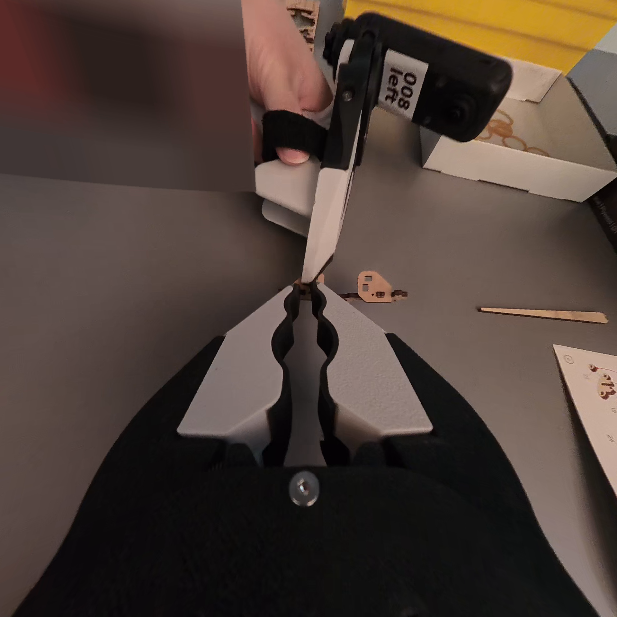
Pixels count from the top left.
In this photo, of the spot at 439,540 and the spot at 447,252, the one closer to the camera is the spot at 439,540.
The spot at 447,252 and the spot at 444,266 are 1.4 cm apart.
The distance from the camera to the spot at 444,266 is 20.5 cm.
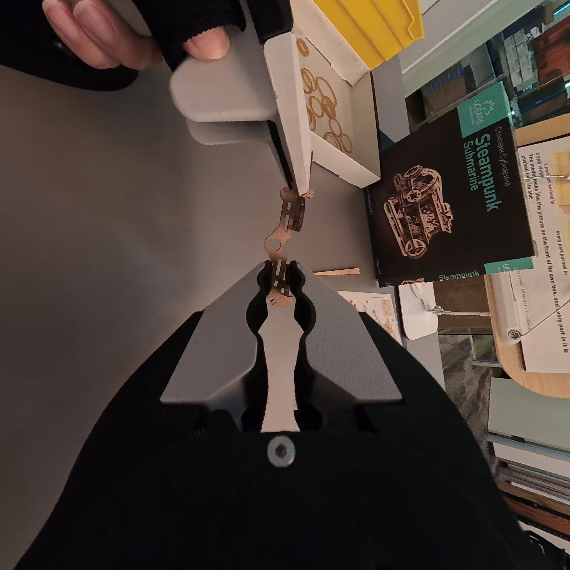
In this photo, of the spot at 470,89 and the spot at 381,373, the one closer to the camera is the spot at 381,373.
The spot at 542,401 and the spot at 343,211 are 465.1 cm apart.
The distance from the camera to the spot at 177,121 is 19.4 cm.
